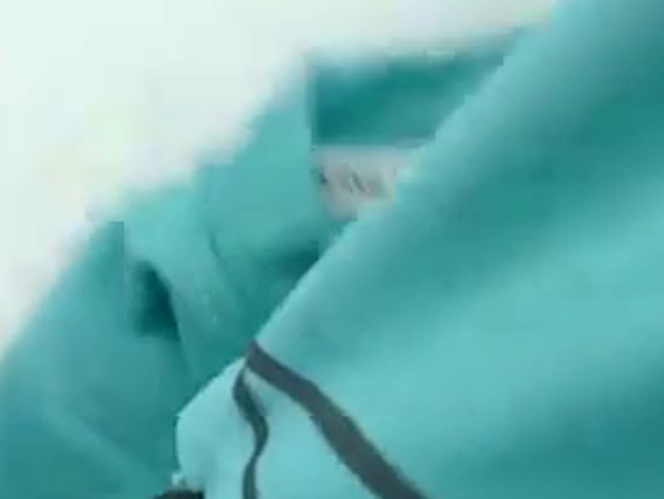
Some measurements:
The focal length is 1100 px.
Prompt: need distance the point at (83, 154) to the point at (115, 74)
(in centimeters)
Response: Around 1.5 cm.

Prompt: need distance the point at (212, 149) to the point at (149, 127)
(in centimeters)
Response: Around 1.2 cm.

Prompt: need distance the point at (210, 25) to the point at (86, 137)
(in centimeters)
Response: Around 2.9 cm.

Prompt: Depth estimate for the point at (210, 25), please. (in centimeters)
Response: Around 19.1 cm.

Prompt: Work out how far the point at (149, 127) is from the camera's viewpoint. (in centimeters)
Response: Around 19.4 cm.

